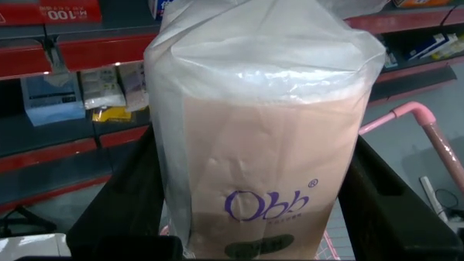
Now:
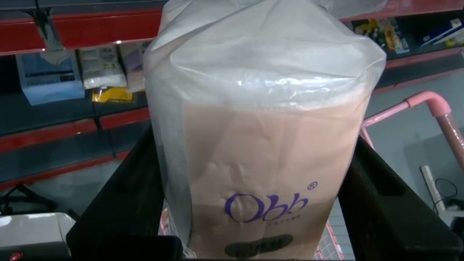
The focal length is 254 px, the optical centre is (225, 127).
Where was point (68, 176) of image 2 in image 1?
[67, 197]
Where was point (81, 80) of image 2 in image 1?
[82, 101]
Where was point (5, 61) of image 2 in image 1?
[10, 85]
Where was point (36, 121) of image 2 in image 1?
[37, 141]
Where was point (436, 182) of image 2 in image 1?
[436, 193]
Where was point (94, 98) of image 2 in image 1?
[94, 118]
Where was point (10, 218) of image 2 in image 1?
[8, 241]
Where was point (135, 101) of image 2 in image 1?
[134, 120]
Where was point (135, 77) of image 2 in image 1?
[133, 96]
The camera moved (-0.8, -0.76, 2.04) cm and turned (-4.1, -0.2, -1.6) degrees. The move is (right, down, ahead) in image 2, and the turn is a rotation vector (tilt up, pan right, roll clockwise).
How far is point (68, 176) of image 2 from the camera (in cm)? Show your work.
In image 1: (67, 197)
Lens distortion: small
With the camera's turn undone = (67, 197) rotated by (4.1, 0.2, 1.6) degrees = (69, 173)
Shift in y = 173 − 176 = -3 px, too small to triangulate
Estimated depth ≈ 98.7 cm
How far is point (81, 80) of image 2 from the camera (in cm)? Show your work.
In image 1: (82, 101)
Lens distortion: small
With the camera's turn undone = (82, 101) rotated by (4.1, 0.2, 1.6) degrees = (83, 79)
Shift in x = 83 − 81 = 2 px, too small to triangulate
Estimated depth ≈ 62.1 cm
